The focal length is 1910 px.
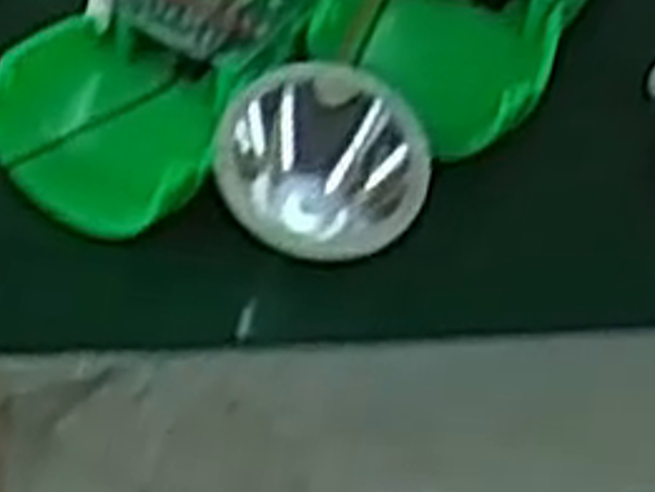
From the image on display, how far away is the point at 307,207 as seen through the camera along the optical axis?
1.316 ft

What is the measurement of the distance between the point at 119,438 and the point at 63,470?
0.042 ft

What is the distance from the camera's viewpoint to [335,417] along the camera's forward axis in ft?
1.225

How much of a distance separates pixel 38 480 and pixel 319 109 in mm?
91

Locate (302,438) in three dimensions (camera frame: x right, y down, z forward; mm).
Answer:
(-5, 37, 370)

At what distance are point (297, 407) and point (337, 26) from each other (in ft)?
0.273

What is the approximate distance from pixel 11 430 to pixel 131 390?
0.026 m

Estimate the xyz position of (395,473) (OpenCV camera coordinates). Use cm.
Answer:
(1.3, 4.3, 36.7)

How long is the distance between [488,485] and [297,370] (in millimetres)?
44

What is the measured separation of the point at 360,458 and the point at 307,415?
0.045ft

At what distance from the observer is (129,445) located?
1.206 feet

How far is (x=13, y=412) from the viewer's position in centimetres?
36.3

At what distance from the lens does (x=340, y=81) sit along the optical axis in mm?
373

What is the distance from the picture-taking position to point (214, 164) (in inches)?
15.04

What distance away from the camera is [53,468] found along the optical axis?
0.363 m

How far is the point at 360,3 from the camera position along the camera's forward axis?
0.405 meters

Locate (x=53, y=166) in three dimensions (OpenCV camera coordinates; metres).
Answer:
(-0.056, -0.016, 0.385)

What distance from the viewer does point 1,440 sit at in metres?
0.360
